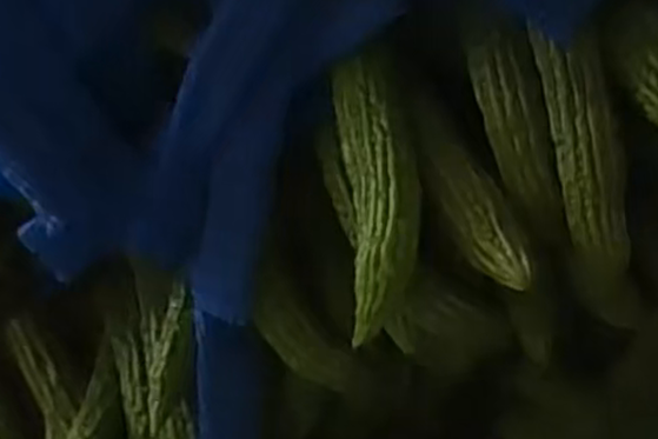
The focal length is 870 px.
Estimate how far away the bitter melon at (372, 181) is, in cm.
56.4
